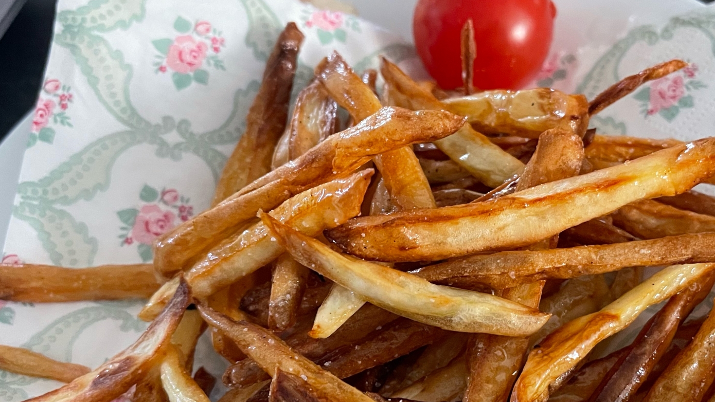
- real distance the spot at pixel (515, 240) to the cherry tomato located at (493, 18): 8.4 cm
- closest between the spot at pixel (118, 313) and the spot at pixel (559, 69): The spot at pixel (118, 313)
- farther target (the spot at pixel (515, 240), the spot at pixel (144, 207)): The spot at pixel (144, 207)
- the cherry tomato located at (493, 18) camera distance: 22.5 cm
